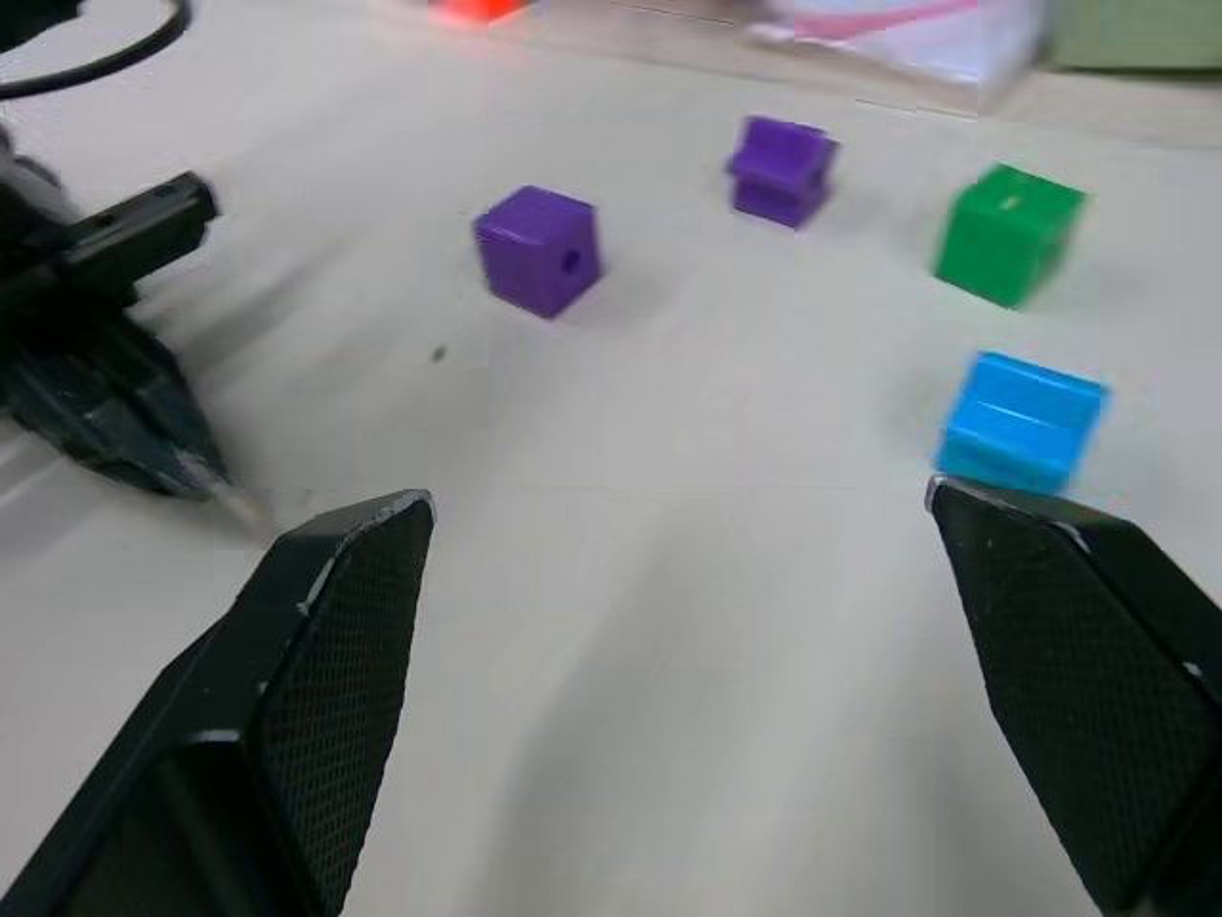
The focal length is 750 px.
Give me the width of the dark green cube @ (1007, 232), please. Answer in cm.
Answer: 3.3 centimeters
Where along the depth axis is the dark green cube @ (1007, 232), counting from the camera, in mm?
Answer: 213 millimeters
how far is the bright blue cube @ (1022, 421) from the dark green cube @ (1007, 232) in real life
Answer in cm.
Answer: 7.6 centimeters
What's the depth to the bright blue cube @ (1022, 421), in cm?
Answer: 16.7 centimeters
